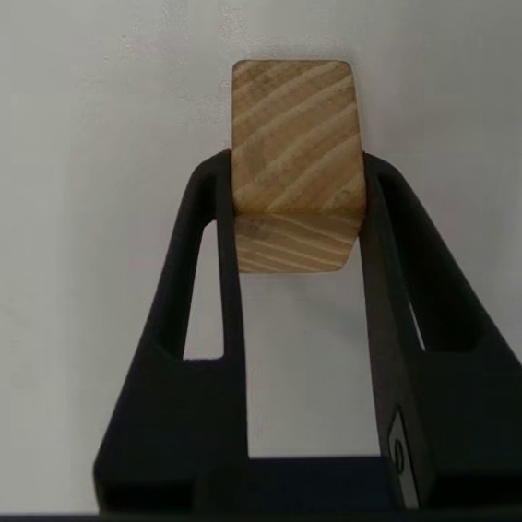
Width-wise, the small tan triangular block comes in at 1.0 inches.
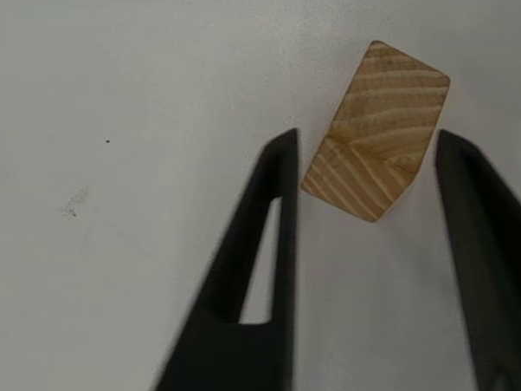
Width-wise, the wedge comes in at 1.0 inches.
